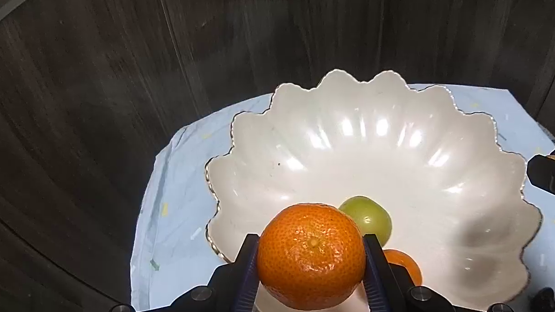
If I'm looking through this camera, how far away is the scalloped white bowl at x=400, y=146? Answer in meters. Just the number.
0.302
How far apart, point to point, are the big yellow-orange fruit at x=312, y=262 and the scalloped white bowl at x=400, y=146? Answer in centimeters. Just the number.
23.8
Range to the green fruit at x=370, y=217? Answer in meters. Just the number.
0.203
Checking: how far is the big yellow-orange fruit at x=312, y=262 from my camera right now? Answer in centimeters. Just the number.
9.3
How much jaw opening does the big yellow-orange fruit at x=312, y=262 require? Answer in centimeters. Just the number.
4.0
